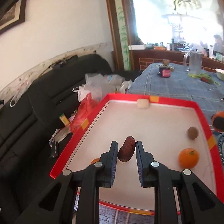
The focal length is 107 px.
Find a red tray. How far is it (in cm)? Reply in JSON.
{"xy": [203, 120], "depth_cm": 19.7}
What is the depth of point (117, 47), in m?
1.27
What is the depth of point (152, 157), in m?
0.09
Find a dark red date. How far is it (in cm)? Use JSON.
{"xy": [126, 151], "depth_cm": 11.1}
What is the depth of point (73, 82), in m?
0.87
